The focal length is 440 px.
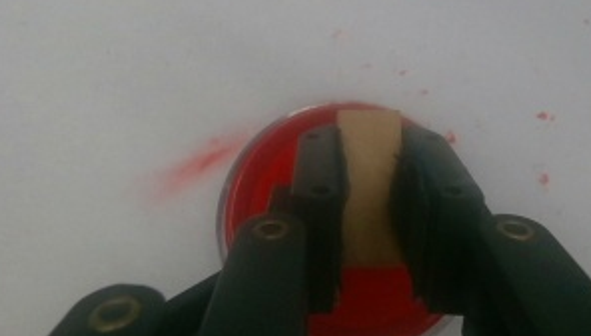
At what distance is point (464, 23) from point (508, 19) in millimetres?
20

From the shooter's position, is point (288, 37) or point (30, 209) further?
point (288, 37)

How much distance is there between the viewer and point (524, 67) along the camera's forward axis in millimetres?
167

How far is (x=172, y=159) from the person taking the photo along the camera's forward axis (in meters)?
0.153

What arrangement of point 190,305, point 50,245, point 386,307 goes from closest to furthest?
1. point 190,305
2. point 386,307
3. point 50,245

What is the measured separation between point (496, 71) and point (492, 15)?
2.8 centimetres

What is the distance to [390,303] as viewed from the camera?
0.124 meters

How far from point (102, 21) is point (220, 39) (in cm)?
4.6

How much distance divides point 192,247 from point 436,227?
0.089m

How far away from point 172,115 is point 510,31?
0.459 feet

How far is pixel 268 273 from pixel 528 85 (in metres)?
0.146

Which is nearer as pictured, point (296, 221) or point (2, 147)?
point (296, 221)

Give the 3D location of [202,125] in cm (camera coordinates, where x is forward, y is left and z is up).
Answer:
(15.8, 3.3, 1.5)

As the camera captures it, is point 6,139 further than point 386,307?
Yes

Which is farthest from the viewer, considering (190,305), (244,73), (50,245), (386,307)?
(244,73)

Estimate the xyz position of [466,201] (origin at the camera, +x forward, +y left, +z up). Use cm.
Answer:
(7.6, -3.1, -0.6)

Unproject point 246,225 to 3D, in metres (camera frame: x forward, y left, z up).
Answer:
(0.076, 0.008, -0.010)

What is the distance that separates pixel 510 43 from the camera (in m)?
0.171

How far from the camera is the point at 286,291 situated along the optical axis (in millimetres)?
61

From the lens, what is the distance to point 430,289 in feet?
0.262

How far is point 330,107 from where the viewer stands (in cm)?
14.4

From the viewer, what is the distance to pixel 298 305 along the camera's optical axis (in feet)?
0.194

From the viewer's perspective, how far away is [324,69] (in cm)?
16.6
